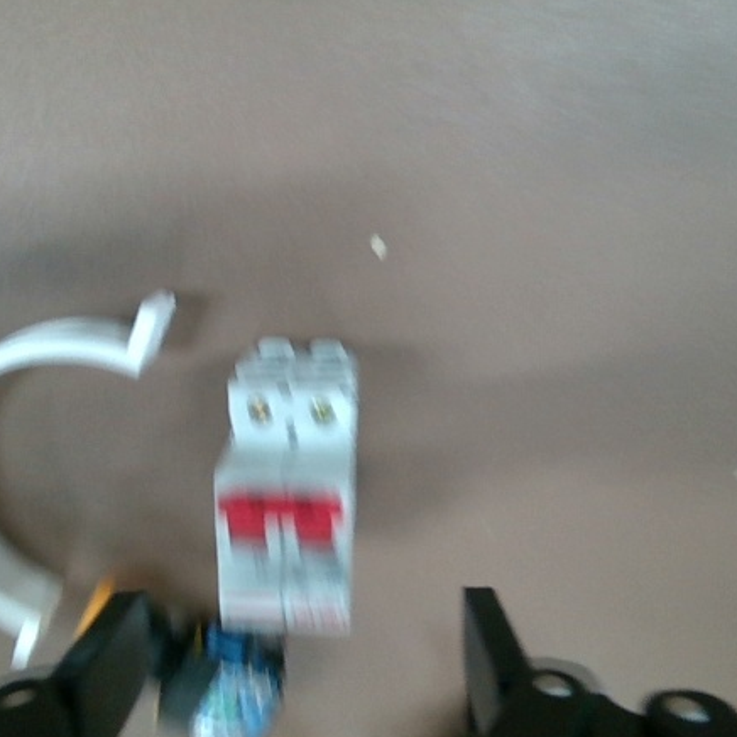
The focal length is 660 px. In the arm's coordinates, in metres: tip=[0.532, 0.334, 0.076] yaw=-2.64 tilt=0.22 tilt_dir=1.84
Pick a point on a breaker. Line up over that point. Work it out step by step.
Breaker: at (284, 472)
Going straight down, the gripper lands at: (309, 576)
Error right in the picture ≈ -0.007 m
Error up in the picture ≈ 0.028 m
Picture right, in the arm's axes = (cos(yaw), sin(yaw)) = (cos(-2.64), sin(-2.64)) = (-0.877, -0.481)
Picture up, in the arm's axes = (-sin(yaw), cos(yaw)) = (0.481, -0.877)
Move = error right × picture right + error up × picture up = -0.007 × (-0.877, -0.481) + 0.028 × (0.481, -0.877) = (0.020, -0.021) m
Goal = tip + move = (0.532, 0.334) + (0.020, -0.021) = (0.552, 0.313) m
Distance to move = √(0.020² + (-0.021)²) = 0.029 m
Lined up before the move (within 0.02 m)? 0.029 ≥ 0.02, so no
